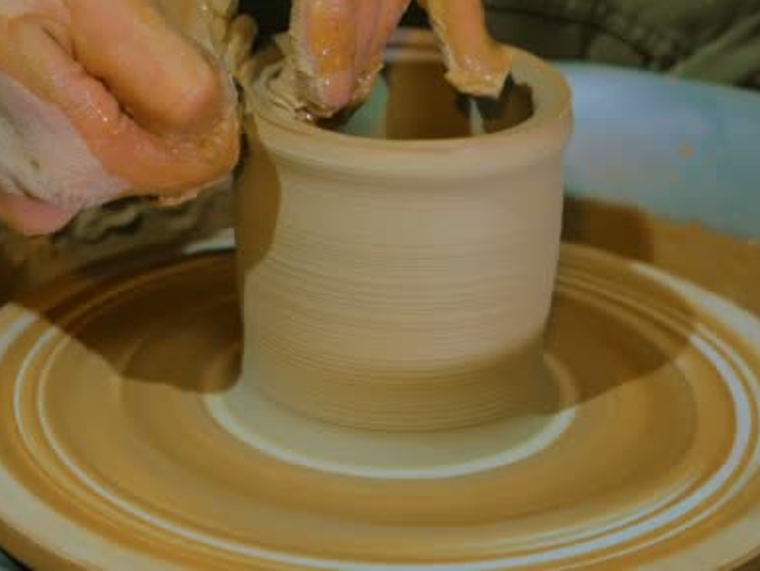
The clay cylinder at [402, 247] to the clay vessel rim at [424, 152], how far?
About 1.3 inches.
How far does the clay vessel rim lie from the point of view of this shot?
About 26.1 inches.
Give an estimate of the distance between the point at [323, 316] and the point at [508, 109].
About 4.3 inches.
